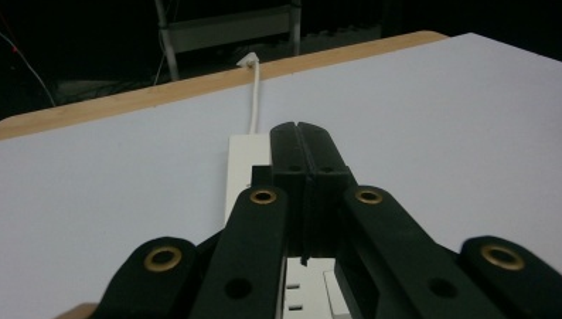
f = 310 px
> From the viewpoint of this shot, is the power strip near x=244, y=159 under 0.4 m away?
Yep.
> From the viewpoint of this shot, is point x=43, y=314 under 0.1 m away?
Nope.
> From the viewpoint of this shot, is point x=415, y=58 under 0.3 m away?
Nope.
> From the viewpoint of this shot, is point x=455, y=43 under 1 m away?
Yep.
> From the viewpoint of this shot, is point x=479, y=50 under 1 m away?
Yep.
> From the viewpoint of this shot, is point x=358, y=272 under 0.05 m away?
Nope.
